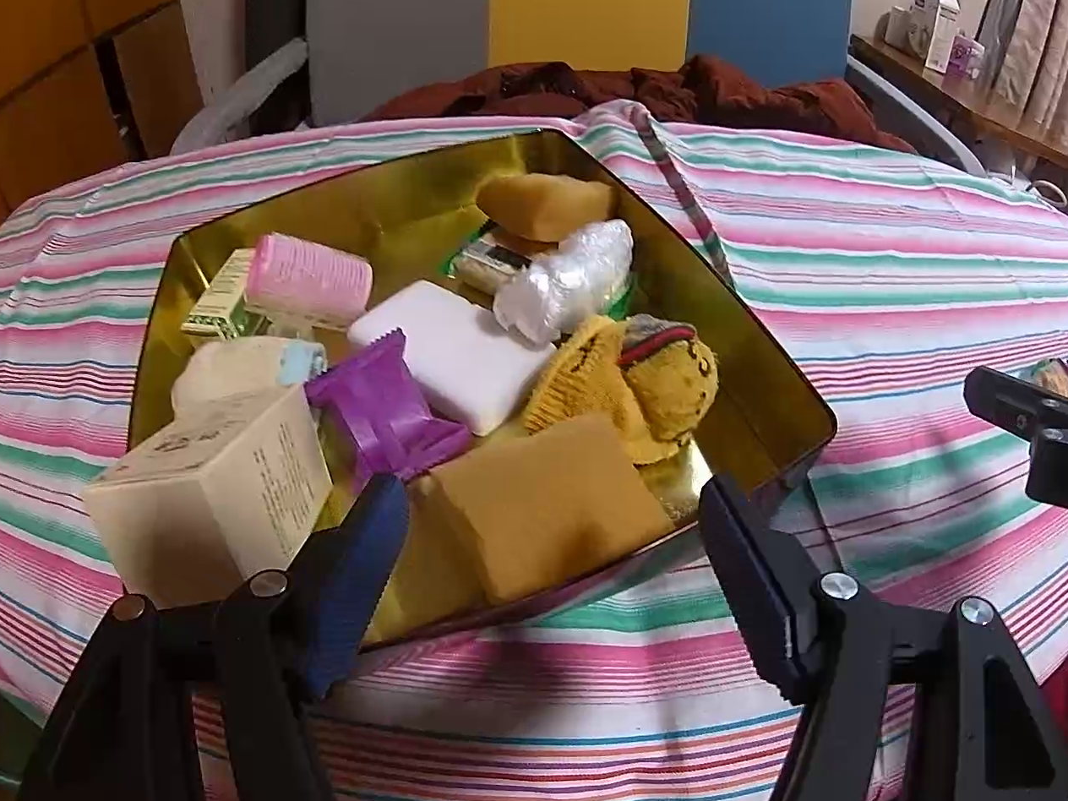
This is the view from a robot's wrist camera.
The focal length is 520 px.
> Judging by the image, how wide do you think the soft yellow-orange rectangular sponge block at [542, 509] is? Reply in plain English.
Roughly 0.062 m.
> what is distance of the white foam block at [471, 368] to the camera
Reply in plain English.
Somewhere near 0.232 m.
